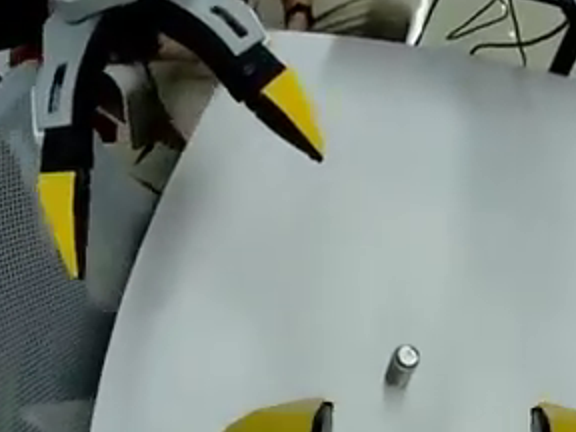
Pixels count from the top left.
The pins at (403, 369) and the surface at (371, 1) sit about 75.3 cm from each other.
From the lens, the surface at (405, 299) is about 29.7 cm away.
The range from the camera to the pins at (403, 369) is 23.4 cm.
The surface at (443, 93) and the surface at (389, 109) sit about 6.8 cm from each other.
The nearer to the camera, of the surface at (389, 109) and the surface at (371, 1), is the surface at (389, 109).
